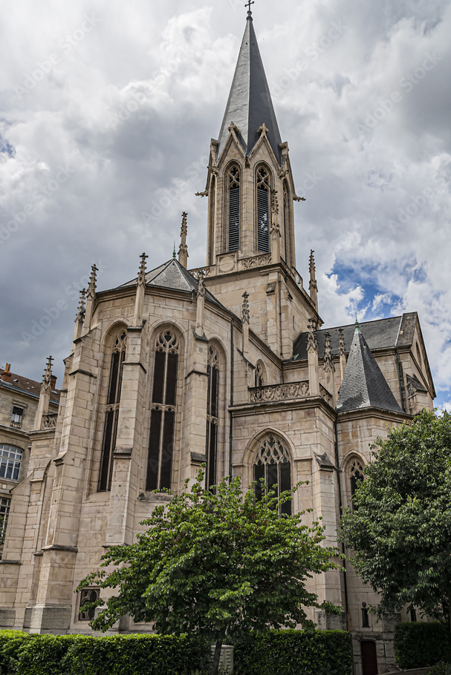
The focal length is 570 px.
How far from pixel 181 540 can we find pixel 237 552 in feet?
4.84

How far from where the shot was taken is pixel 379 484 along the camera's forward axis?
63.5ft

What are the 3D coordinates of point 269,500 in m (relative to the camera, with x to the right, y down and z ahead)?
(1.20, 4.48, 15.77)

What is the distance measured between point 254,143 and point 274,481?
2687 centimetres

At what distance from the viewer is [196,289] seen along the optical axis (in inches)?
1014

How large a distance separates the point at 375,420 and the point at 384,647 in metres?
8.53

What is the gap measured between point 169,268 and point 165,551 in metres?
16.1

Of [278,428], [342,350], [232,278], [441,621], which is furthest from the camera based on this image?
[232,278]

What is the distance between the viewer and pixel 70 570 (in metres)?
20.0

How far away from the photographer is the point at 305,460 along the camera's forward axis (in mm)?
22572

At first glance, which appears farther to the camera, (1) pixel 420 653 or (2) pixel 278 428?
(2) pixel 278 428

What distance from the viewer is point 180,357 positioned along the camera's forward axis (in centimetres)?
2390

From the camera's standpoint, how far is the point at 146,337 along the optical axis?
23.4m

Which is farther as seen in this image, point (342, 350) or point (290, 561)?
point (342, 350)

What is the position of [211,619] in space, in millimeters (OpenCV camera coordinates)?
(-322, 6446, 13094)

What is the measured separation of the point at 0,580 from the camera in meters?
24.1

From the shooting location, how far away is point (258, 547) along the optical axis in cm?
1376

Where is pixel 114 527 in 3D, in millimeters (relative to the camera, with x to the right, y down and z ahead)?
(-3777, 6499, 19565)

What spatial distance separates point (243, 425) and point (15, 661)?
1201 cm

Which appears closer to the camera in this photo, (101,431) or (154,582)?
(154,582)

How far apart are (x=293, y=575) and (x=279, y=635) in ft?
17.2

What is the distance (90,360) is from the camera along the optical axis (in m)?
23.4

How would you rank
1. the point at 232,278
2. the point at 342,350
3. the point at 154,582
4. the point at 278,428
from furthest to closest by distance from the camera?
the point at 232,278 → the point at 342,350 → the point at 278,428 → the point at 154,582
